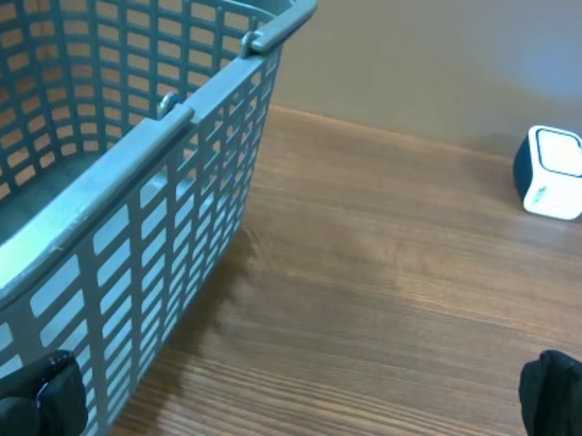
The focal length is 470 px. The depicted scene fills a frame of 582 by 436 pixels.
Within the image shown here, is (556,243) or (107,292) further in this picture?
(556,243)

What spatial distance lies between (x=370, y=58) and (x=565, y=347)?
0.49 m

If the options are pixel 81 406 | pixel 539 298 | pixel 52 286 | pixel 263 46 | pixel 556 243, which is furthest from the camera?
pixel 556 243

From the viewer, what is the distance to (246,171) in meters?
0.43

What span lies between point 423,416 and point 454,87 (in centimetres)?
51.9

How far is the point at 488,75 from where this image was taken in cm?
71.3

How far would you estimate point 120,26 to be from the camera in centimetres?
48.1

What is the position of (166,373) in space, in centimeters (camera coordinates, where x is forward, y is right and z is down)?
(42.1, -10.9, 13.7)

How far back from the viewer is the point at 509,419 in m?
0.43

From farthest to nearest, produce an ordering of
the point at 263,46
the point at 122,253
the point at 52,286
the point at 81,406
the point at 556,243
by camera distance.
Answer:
the point at 556,243, the point at 263,46, the point at 122,253, the point at 52,286, the point at 81,406

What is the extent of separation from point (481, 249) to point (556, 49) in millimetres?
332

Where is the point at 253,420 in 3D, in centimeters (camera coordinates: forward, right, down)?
(39.9, -3.1, 17.1)

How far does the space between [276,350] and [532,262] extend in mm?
364

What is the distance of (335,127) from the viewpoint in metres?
0.78

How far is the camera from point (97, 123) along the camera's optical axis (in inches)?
21.92

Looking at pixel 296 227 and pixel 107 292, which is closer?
pixel 107 292

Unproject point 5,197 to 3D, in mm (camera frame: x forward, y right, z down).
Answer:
(495, -295, -22)

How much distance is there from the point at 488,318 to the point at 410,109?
1.280ft

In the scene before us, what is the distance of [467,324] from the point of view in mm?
507

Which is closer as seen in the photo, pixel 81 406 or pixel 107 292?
pixel 81 406

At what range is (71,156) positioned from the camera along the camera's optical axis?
0.57m

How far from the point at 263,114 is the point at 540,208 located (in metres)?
0.47

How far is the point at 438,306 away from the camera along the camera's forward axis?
0.52 m
